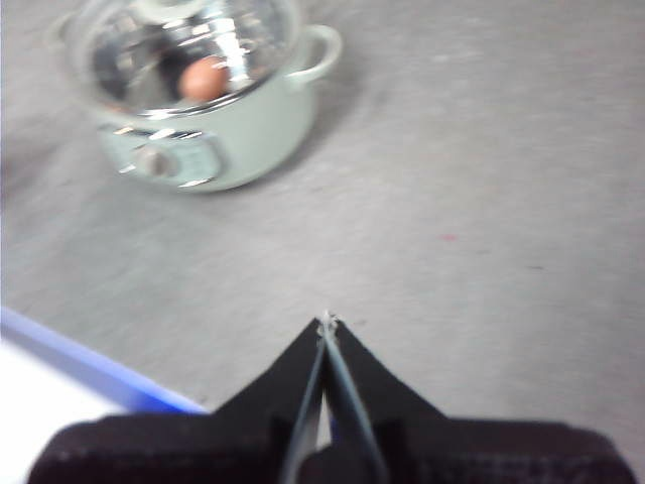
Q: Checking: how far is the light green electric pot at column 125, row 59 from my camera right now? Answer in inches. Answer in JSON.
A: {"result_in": 19.3}
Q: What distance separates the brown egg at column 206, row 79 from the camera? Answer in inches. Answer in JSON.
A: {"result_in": 19.1}
